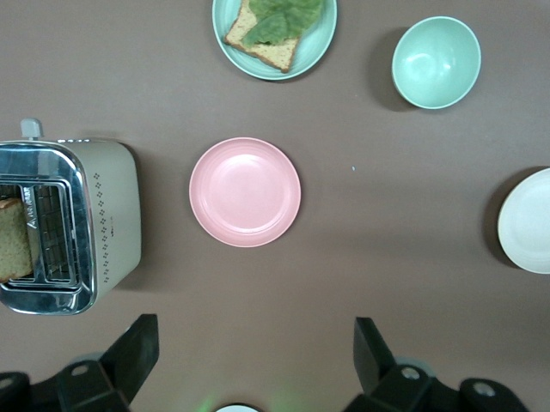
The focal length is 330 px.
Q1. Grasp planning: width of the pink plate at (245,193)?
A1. 0.199 m

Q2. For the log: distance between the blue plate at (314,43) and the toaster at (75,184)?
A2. 0.422 m

